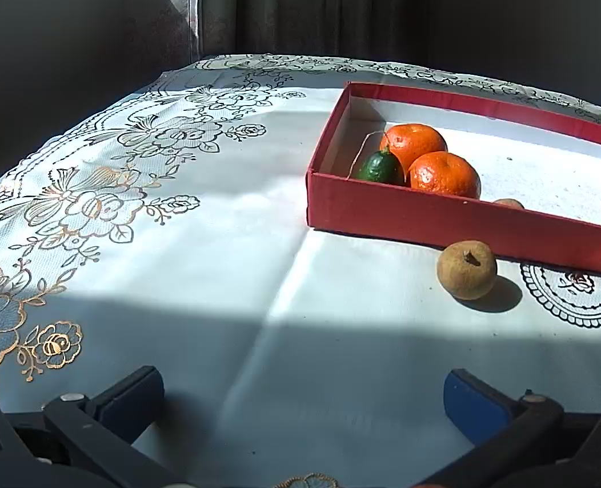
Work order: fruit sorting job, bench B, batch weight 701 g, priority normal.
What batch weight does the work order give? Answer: The work order gives a batch weight of 701 g.
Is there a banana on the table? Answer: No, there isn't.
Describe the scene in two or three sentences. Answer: A table is covered with a pale cloth decorated with floral patterns, partly in sunlight and partly in shadow. An open red box with a white interior holds two orange citrus fruits, a small green item and a small brown round item, and another brown round item sits on the cloth in front of it. Two gripper fingers with blue pads are visible at the bottom of the view.
What's the camera depth reading for the loose longan at (468, 270)? Reply in plain English. Answer: The camera sees the loose longan at (468, 270) at a depth of 7.0 inches.
Compute the depth of the floral white tablecloth at (88, 206) in camera coordinates. Reply in plain English. Answer: The camera's distance to the floral white tablecloth at (88, 206) comes out to 10.2 inches.
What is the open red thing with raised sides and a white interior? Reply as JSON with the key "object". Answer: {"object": "box"}
